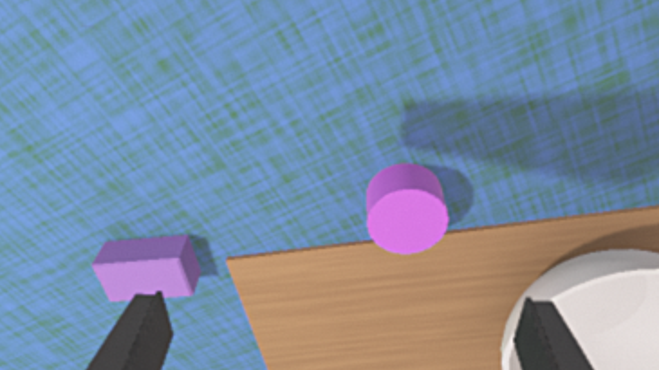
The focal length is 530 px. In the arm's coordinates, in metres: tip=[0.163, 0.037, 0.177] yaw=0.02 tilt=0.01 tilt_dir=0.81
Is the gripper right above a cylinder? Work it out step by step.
Cylinder: at (405, 208)
Going straight down, the gripper lands at: (344, 116)
Offset right in the image: about 0.026 m
Offset up in the image: about -0.032 m
Image right, in the arm's axes = (cos(yaw), sin(yaw)) = (cos(0.02), sin(0.02)) = (1.000, 0.020)
Image up, in the arm's axes = (-sin(yaw), cos(yaw)) = (-0.020, 1.000)
Move = offset right * image right + offset up * image up = 0.026 * (1.000, 0.020) + (-0.032) * (-0.020, 1.000) = (0.027, -0.031) m
Target = tip + move = (0.163, 0.037) + (0.027, -0.031) = (0.190, 0.006) m
Length of the move = sqrt(0.027^2 + (-0.031)^2) = 0.041 m
Lined up (within 0.02 m)? 0.041 >= 0.02, so no
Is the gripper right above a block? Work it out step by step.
Block: at (147, 268)
Going straight down, the gripper lands at: (344, 116)
Offset right in the image: about -0.091 m
Offset up in the image: about -0.069 m
Image right, in the arm's axes = (cos(yaw), sin(yaw)) = (cos(0.02), sin(0.02)) = (1.000, 0.020)
Image up, in the arm's axes = (-sin(yaw), cos(yaw)) = (-0.020, 1.000)
Move = offset right * image right + offset up * image up = -0.091 * (1.000, 0.020) + (-0.069) * (-0.020, 1.000) = (-0.090, -0.071) m
Target = tip + move = (0.163, 0.037) + (-0.090, -0.071) = (0.073, -0.034) m
Length of the move = sqrt((-0.090)^2 + (-0.071)^2) = 0.115 m
Lined up (within 0.02 m)? 0.115 >= 0.02, so no
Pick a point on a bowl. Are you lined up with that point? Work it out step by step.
Bowl: at (636, 323)
Going straight down, the gripper lands at: (344, 116)
Offset right in the image: about 0.157 m
Offset up in the image: about -0.114 m
Image right, in the arm's axes = (cos(yaw), sin(yaw)) = (cos(0.02), sin(0.02)) = (1.000, 0.020)
Image up, in the arm's axes = (-sin(yaw), cos(yaw)) = (-0.020, 1.000)
Move = offset right * image right + offset up * image up = 0.157 * (1.000, 0.020) + (-0.114) * (-0.020, 1.000) = (0.159, -0.111) m
Target = tip + move = (0.163, 0.037) + (0.159, -0.111) = (0.322, -0.074) m
Length of the move = sqrt(0.159^2 + (-0.111)^2) = 0.194 m
Lined up (within 0.02 m)? 0.194 >= 0.02, so no
